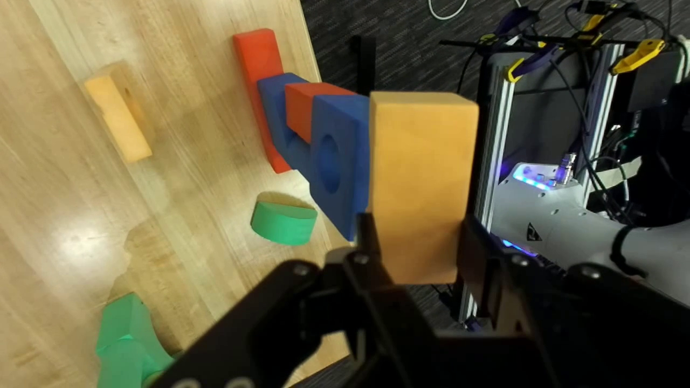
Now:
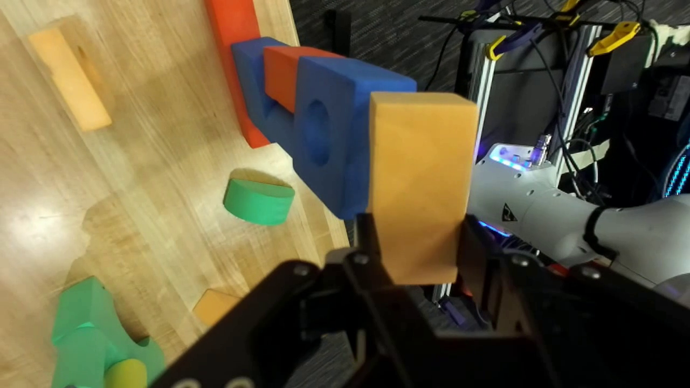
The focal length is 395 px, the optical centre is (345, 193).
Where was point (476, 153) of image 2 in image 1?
[499, 172]
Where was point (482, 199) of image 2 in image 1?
[506, 218]
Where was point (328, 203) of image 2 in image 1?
[339, 226]
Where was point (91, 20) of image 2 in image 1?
[136, 64]
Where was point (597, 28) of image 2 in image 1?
[620, 46]
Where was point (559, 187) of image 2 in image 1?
[587, 207]
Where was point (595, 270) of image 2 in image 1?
on the gripper
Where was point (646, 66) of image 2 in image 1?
[676, 81]
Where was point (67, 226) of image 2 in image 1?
[111, 245]
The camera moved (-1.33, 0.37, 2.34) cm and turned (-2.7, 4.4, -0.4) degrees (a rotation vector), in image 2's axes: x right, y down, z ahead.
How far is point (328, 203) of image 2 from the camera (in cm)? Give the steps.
Match in image 1: (339, 226)
Lens distortion: small
Corrected for the turn = (339, 226) rotated by (2.7, -4.4, 0.4) degrees = (308, 207)
Shift in x = 308 - 328 = -20 px
Pixels from centre = 308 - 345 = -37 px
Depth = (focal length * move right - pixels from centre * move ahead) / shift = (395 * (-1.33) - (-37) * 2.34) / (-20) = (-525.35 - (-86.58)) / (-20) = -438.77 / (-20) = 21.9 cm
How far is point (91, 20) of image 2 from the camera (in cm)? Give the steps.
Match in image 1: (136, 64)
Lens distortion: small
Corrected for the turn = (136, 64) rotated by (2.7, -4.4, 0.4) degrees = (92, 35)
Shift in y = 35 - 20 = 15 px
Pixels from centre = 35 - 193 = -158 px
Depth = (focal length * move down - pixels from centre * move ahead) / shift = (395 * 0.37 - (-158) * 2.34) / 15 = (146.15 - (-369.72)) / 15 = 515.87 / 15 = 34.4 cm
